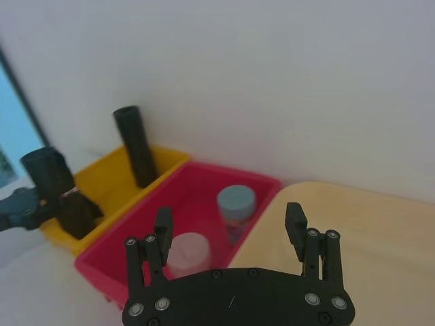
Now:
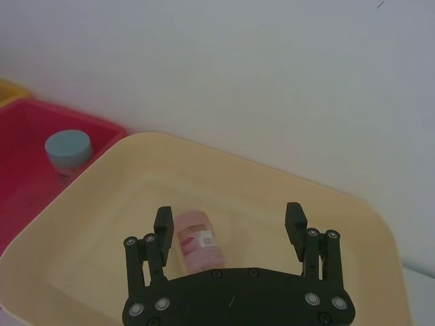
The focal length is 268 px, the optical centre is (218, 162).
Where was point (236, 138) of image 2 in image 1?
[409, 180]
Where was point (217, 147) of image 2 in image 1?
[384, 192]
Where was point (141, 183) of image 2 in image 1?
hidden
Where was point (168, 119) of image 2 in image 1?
[323, 167]
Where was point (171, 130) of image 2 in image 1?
[327, 177]
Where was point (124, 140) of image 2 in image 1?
[284, 191]
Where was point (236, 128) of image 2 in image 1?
[409, 168]
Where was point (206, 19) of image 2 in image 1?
[372, 65]
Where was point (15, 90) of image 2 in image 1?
[180, 156]
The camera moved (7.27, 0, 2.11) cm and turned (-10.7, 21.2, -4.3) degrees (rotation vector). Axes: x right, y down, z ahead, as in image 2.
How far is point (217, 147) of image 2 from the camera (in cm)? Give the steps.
Match in image 1: (384, 192)
Lens distortion: small
With the camera's turn undone = (384, 192) rotated by (10.7, -21.2, 4.3) degrees = (267, 148)
Shift in x = 267 - 217 = 50 px
Pixels from centre = 267 - 218 = 49 px
Depth = (focal length * move right - pixels from centre * move ahead) / shift = (268 * 7.27 - 49 * 2.11) / 50 = (1948.36 - 103.39) / 50 = 1844.97 / 50 = 36.9 cm
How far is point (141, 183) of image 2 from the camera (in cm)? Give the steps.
Match in image 1: hidden, so can't triangulate
Estimated depth ~ 38.6 cm
